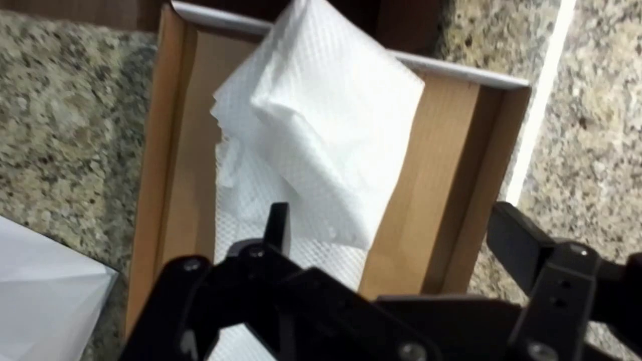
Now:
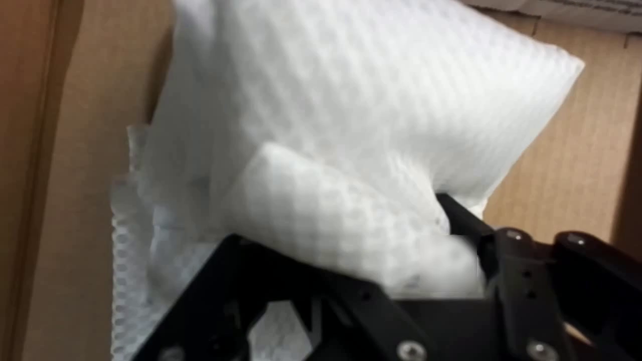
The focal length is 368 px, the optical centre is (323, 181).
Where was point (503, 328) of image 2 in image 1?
on the gripper
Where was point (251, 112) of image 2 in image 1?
[291, 135]
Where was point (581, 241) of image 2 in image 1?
on the gripper
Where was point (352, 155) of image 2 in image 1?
[327, 150]
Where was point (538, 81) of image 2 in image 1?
[406, 118]
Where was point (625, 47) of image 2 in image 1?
[470, 87]
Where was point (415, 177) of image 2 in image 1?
[352, 157]
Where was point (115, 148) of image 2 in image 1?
[212, 129]
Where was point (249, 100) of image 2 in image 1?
[291, 131]
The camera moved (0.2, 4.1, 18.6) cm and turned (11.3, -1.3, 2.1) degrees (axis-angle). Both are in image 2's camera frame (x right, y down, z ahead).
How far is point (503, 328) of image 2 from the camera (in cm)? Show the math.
Same point in image 1: it moves with the camera, so can't triangulate
Depth by eye: about 7.9 cm
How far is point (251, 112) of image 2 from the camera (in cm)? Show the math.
Same point in image 1: (291, 135)
Lens distortion: small
Corrected for the turn = (291, 135) rotated by (-11.3, 1.3, -2.1) degrees = (299, 209)
Parallax in y = 209 - 112 = 97 px
Pixels from centre = 209 - 181 = 28 px
Depth = (focal length * move down - pixels from centre * move ahead) / parallax = (368 * 4.1 - 28 * 18.6) / 97 = (1508.8 - 520.8) / 97 = 988 / 97 = 10.2 cm
